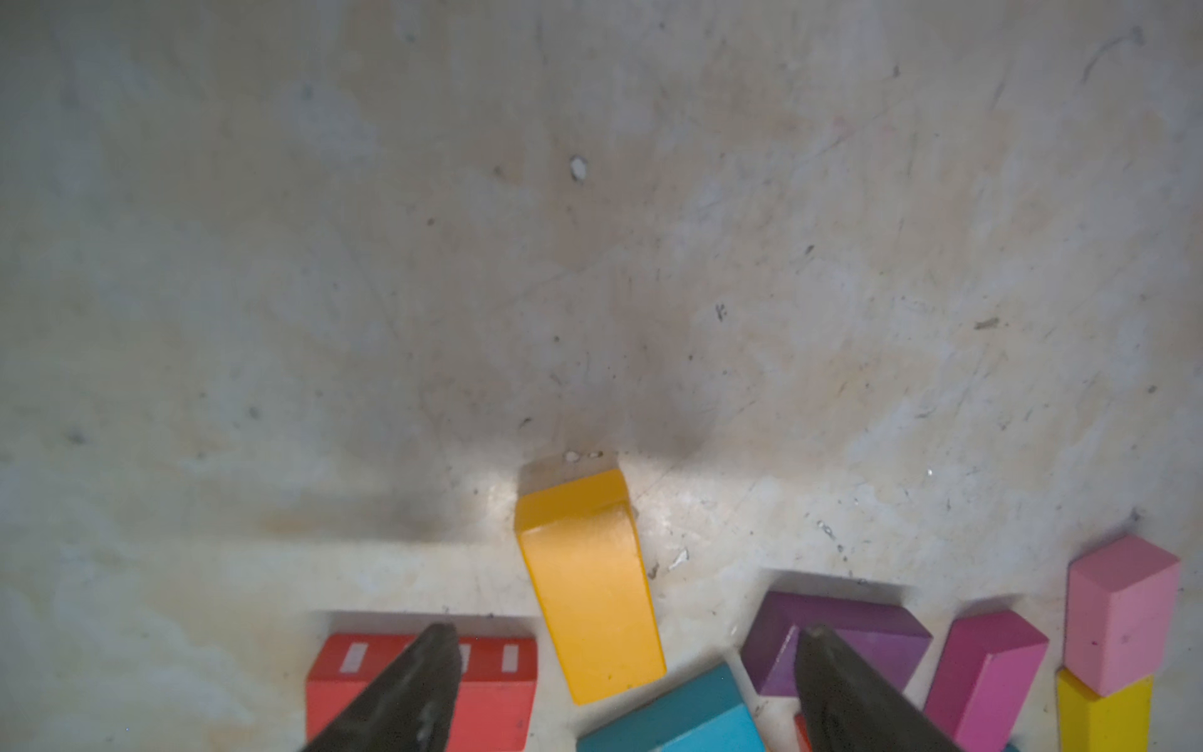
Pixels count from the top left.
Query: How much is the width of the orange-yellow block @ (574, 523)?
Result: 3 cm
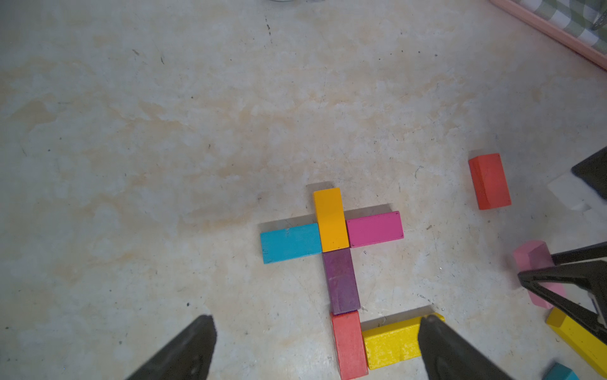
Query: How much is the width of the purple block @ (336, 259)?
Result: 3 cm
